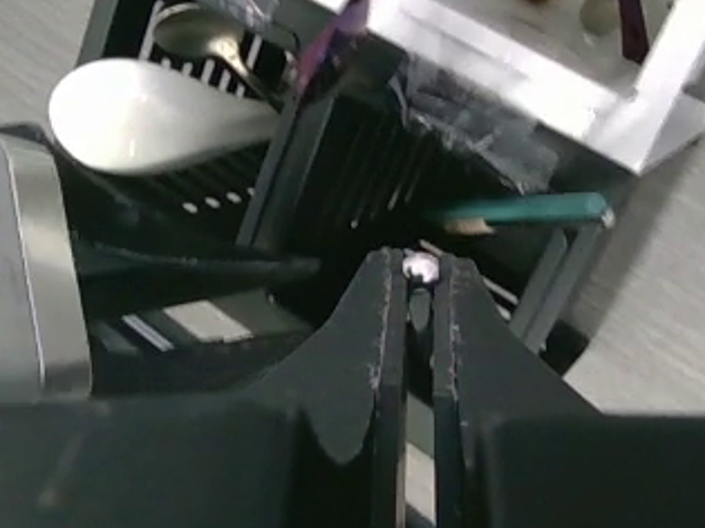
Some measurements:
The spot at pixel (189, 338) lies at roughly 47 cm from the camera.
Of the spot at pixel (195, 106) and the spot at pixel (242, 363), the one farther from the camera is the spot at pixel (195, 106).
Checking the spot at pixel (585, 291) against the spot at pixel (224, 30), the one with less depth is the spot at pixel (224, 30).
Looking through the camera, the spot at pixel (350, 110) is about 27 cm away.
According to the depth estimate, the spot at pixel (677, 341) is 35 cm from the camera.
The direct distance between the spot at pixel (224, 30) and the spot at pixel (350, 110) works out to 7 cm.
